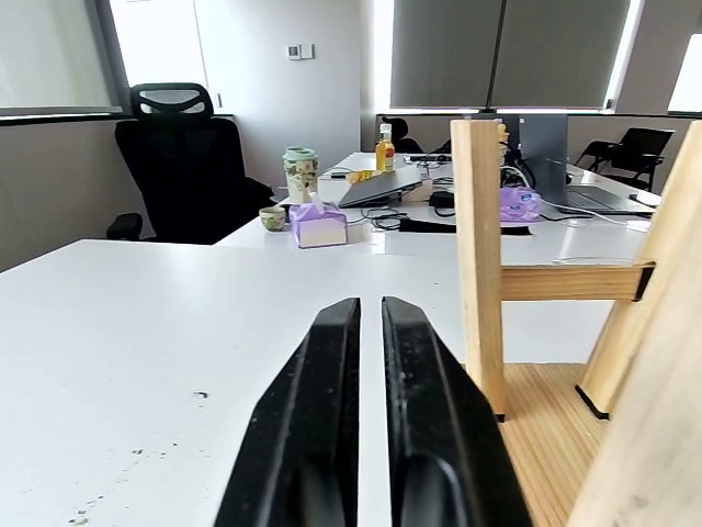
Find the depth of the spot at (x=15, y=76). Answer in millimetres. Approx. 1119 millimetres.
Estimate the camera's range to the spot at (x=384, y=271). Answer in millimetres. Approx. 543 millimetres.
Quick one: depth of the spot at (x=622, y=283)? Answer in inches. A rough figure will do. Approx. 9 inches.
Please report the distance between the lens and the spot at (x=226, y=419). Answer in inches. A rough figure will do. Approx. 11 inches.
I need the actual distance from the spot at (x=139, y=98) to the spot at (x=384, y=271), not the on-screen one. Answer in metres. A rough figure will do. Approx. 1.46 metres.
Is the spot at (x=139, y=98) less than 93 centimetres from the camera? No.
